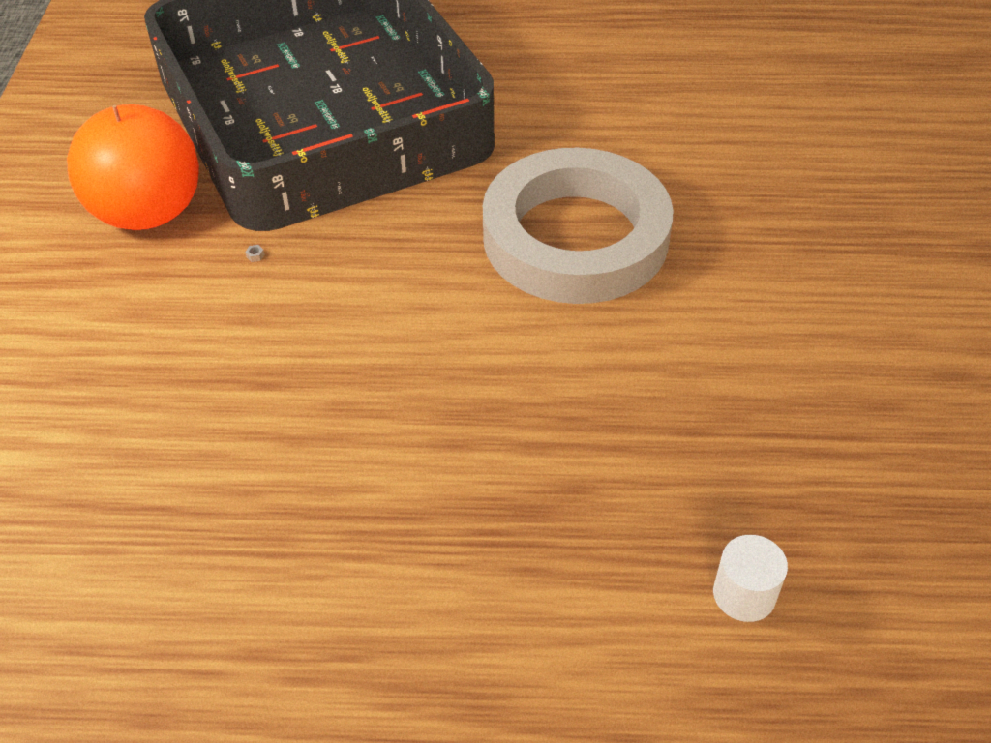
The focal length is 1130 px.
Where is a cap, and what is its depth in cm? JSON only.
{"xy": [749, 578], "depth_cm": 51.5}
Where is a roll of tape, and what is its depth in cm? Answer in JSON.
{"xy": [577, 267], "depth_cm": 65.4}
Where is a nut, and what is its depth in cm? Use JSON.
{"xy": [254, 251], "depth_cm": 69.8}
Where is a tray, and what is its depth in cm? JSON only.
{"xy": [317, 96], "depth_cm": 79.8}
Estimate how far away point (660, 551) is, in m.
0.558
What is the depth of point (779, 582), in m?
0.513
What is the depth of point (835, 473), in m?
0.588
